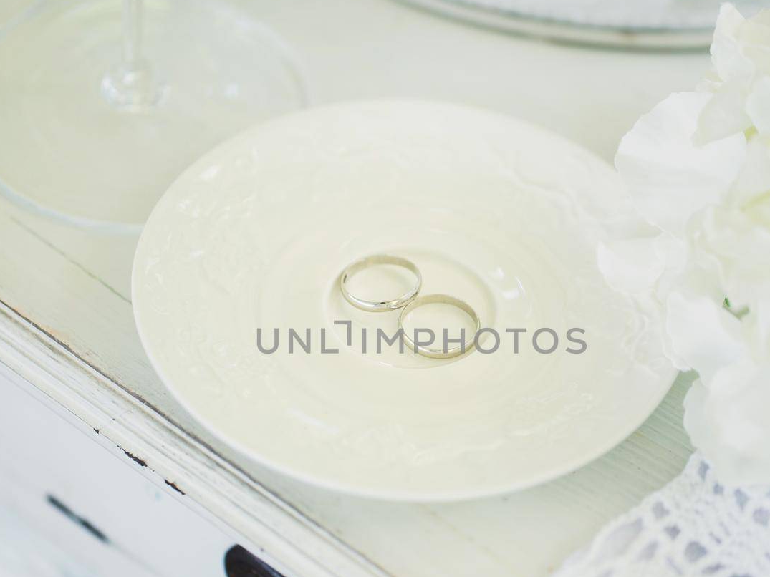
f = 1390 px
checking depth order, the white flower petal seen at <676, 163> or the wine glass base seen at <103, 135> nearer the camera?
the white flower petal

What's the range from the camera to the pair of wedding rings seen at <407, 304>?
about 13.7 inches

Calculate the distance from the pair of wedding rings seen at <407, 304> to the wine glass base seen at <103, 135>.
about 4.6 inches

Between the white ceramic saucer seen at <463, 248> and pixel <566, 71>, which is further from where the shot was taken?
pixel <566, 71>

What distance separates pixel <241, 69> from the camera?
about 17.1 inches

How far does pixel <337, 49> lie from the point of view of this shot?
about 17.3 inches

